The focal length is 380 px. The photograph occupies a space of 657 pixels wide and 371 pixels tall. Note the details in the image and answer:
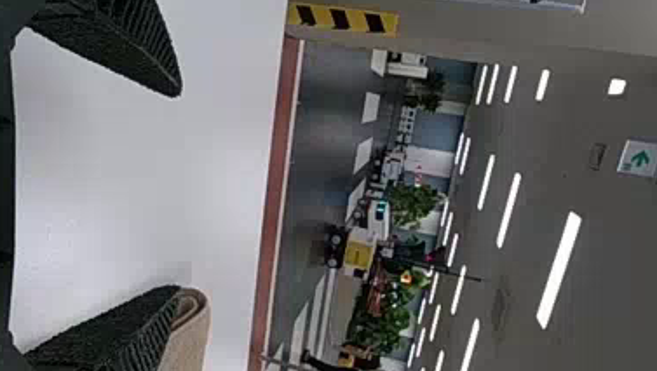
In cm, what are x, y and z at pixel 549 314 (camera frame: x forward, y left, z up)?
(384.8, -229.3, -133.8)

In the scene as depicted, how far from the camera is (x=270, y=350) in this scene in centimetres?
392.4

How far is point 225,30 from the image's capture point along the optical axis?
1.330 feet

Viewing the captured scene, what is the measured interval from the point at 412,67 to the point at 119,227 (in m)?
9.011

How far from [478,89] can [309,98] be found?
30.714 ft

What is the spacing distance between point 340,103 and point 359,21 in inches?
112.76

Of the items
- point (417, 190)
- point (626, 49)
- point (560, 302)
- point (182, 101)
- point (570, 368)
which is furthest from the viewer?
point (417, 190)

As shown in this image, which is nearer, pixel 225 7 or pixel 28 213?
pixel 28 213

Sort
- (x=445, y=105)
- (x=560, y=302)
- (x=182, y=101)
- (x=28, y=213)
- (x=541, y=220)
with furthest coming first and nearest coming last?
(x=445, y=105)
(x=541, y=220)
(x=560, y=302)
(x=182, y=101)
(x=28, y=213)

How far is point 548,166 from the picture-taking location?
189.14 inches

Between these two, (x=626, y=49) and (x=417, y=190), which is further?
(x=417, y=190)

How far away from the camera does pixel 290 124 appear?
316.5 cm

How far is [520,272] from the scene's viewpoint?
5.046 metres

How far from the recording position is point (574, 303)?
3.398m

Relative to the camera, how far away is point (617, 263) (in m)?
2.877

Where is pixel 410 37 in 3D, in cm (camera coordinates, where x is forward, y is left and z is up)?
(204.7, -44.4, 80.4)

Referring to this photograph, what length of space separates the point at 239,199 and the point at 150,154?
20.0cm

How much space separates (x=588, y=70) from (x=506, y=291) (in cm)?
405.3

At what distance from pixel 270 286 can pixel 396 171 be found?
6.775 m

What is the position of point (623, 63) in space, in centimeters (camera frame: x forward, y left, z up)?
(188.6, -148.9, 61.8)

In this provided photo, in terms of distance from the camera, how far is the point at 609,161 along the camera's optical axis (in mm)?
3307

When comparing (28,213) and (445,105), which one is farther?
(445,105)

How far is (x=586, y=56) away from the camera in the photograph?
1877mm
